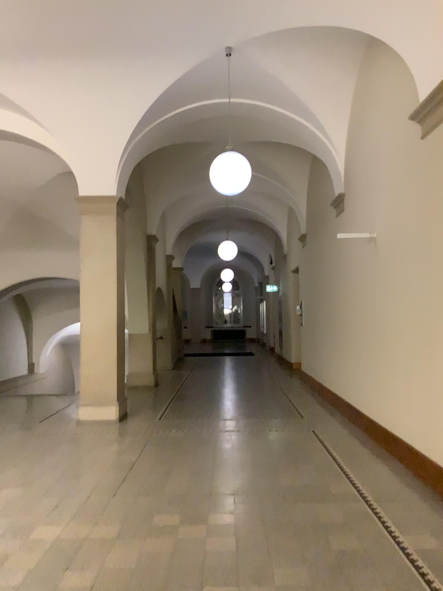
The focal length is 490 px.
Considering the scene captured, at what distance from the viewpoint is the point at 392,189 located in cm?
498

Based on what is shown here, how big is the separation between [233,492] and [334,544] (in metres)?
1.10

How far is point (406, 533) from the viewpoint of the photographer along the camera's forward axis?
130 inches

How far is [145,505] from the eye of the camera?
3791 mm

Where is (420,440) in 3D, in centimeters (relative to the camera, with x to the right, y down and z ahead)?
(197, 150, 483)

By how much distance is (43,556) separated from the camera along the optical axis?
3.02m

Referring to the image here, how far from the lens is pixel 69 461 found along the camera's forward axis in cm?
482

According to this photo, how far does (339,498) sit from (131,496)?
5.48 ft

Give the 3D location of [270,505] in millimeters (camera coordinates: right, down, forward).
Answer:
(381, 1671, 3781)

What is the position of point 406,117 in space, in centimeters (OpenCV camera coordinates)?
(175, -162, 462)

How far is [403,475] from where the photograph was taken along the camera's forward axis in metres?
4.47

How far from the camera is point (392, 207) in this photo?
196 inches

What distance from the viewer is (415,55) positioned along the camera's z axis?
4.11 meters

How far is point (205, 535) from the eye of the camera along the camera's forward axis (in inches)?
130
